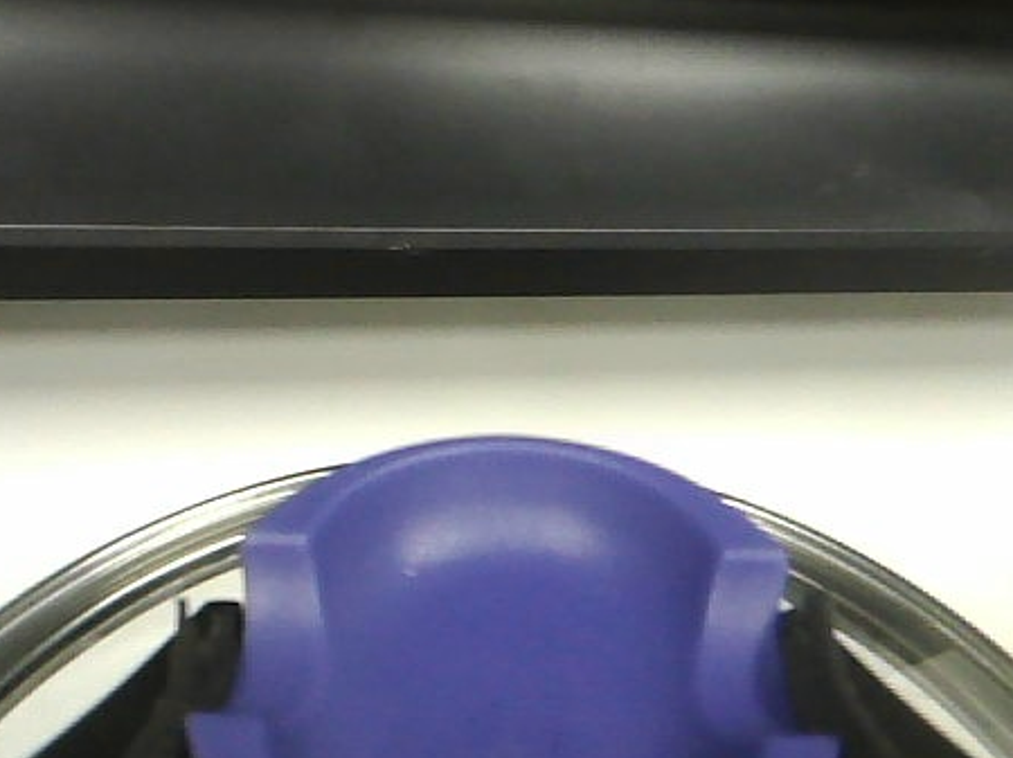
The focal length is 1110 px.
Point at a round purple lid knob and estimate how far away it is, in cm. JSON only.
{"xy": [500, 732], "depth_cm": 11.0}
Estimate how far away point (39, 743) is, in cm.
39.5
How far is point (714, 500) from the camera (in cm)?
12.6
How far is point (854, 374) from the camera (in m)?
0.47
